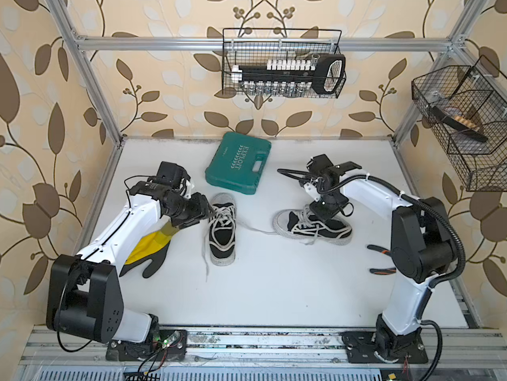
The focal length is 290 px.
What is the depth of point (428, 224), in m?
0.56
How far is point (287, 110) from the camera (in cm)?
115.4
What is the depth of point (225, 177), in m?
1.05
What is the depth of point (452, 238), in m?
0.46
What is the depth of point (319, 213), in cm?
85.4
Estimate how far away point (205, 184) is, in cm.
107.7
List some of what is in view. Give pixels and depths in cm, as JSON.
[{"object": "black socket bit holder", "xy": [323, 74], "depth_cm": 85.6}, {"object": "brush in right basket", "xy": [453, 117], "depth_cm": 76.2}]
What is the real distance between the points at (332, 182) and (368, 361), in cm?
45.8
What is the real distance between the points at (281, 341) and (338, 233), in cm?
33.9
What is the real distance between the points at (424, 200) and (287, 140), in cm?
72.9
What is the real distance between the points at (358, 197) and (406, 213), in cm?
12.5
